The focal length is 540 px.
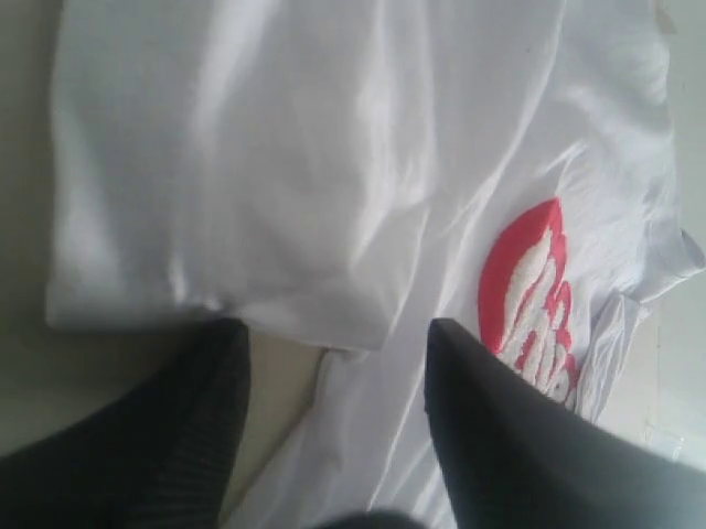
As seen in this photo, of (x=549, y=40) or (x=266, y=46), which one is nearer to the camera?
(x=266, y=46)

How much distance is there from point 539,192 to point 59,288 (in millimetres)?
175

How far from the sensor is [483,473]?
8.6cm

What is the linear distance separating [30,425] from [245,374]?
0.039m

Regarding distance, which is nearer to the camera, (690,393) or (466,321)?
(466,321)

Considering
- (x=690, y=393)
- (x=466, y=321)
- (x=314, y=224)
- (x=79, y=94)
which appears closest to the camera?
(x=79, y=94)

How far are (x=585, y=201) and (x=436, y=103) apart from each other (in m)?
0.141

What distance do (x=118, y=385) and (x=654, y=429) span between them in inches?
54.06

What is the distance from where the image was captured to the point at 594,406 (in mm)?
407

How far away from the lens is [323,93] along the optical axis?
0.105m

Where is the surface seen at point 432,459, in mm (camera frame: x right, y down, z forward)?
(31, 82, 204)

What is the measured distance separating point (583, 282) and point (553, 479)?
0.964 feet

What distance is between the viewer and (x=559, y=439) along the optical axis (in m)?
0.068

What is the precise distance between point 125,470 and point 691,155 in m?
0.483

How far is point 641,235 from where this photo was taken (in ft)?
1.107

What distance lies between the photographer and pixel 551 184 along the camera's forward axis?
8.53 inches

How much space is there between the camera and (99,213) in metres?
0.086

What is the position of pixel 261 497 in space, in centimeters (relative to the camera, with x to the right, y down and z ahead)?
(-2.3, 6.7, 14.1)

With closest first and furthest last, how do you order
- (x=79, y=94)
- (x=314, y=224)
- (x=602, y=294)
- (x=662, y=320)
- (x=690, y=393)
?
(x=79, y=94)
(x=314, y=224)
(x=602, y=294)
(x=662, y=320)
(x=690, y=393)

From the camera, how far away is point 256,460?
0.460 ft

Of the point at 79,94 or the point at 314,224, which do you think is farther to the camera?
the point at 314,224

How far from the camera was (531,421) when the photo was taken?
74mm

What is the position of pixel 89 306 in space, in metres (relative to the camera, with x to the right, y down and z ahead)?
(-0.043, 0.011, 0.091)
